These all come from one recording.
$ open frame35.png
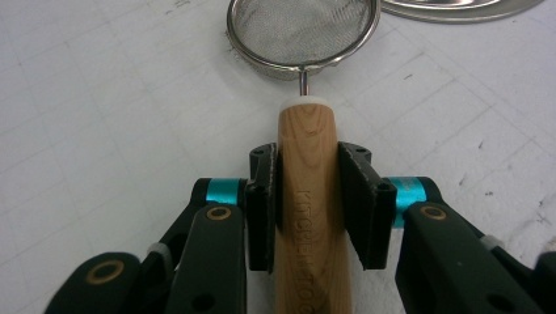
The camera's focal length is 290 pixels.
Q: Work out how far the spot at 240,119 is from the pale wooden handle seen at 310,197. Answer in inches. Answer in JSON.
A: {"value_in": 2.3}
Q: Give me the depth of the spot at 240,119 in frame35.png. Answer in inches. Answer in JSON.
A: {"value_in": 5.0}
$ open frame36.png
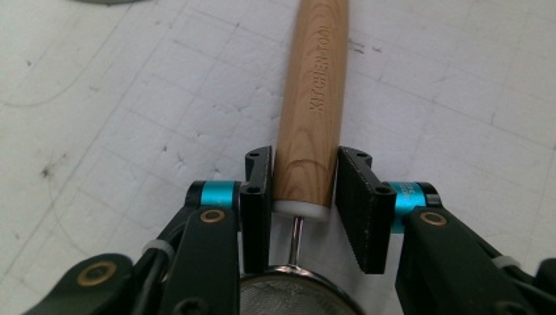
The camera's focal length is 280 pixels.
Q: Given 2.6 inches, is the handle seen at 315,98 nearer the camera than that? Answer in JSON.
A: {"value": false}
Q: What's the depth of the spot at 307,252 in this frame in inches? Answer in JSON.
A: {"value_in": 4.2}
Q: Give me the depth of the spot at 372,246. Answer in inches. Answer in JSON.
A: {"value_in": 2.9}
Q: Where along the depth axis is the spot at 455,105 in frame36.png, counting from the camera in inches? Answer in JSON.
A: {"value_in": 4.7}
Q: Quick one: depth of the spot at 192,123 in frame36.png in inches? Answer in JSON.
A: {"value_in": 4.8}
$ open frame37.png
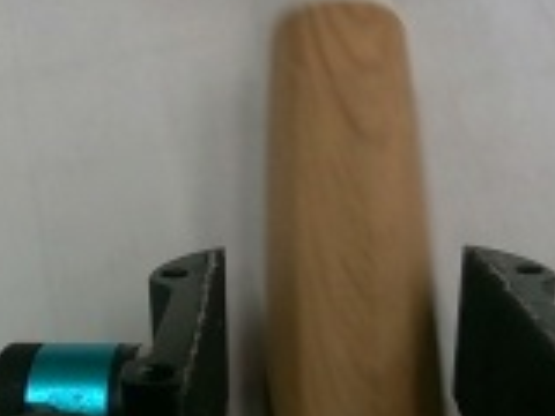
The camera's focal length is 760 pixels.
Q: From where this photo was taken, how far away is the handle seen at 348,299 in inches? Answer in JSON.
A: {"value_in": 4.0}
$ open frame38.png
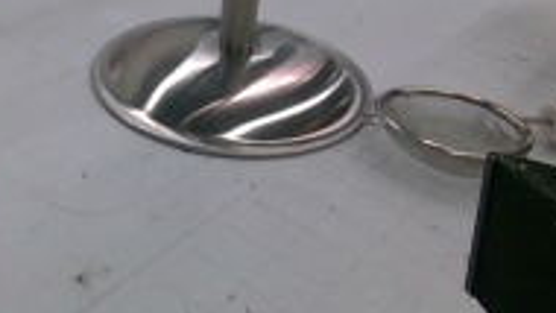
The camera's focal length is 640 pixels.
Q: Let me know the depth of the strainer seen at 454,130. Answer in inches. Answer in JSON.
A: {"value_in": 13.1}
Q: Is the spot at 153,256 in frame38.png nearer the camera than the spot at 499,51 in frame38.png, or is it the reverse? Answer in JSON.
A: {"value": "spot at 153,256 in frame38.png"}
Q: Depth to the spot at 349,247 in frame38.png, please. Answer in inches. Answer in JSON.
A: {"value_in": 9.8}
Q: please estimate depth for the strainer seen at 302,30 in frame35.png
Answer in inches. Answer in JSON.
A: {"value_in": 5.5}
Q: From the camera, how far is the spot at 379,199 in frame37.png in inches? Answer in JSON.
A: {"value_in": 4.5}
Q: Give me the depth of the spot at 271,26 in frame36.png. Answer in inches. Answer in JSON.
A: {"value_in": 5.3}
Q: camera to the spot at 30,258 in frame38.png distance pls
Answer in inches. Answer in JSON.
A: {"value_in": 8.4}
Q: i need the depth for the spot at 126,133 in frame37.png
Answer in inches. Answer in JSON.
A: {"value_in": 5.1}
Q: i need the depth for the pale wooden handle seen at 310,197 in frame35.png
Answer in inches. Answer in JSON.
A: {"value_in": 3.2}
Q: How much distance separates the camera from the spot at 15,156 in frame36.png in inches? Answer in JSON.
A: {"value_in": 4.9}
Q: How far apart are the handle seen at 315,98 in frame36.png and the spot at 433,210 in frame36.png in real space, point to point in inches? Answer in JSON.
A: {"value_in": 1.9}
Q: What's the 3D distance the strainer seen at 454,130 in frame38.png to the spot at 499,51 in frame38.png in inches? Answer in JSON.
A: {"value_in": 4.4}
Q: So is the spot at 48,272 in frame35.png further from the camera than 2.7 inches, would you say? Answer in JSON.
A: {"value": true}
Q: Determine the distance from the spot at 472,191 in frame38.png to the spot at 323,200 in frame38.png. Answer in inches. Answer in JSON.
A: {"value_in": 2.7}
